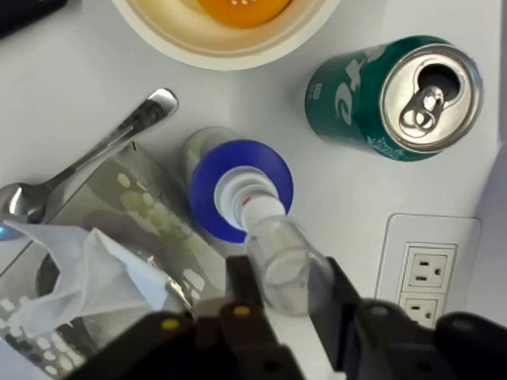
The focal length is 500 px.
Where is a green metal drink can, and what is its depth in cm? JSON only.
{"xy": [394, 93], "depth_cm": 25.6}
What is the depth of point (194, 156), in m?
0.313
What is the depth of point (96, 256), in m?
0.257
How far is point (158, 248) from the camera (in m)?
0.287
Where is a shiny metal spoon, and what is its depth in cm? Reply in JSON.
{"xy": [16, 204], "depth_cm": 36.3}
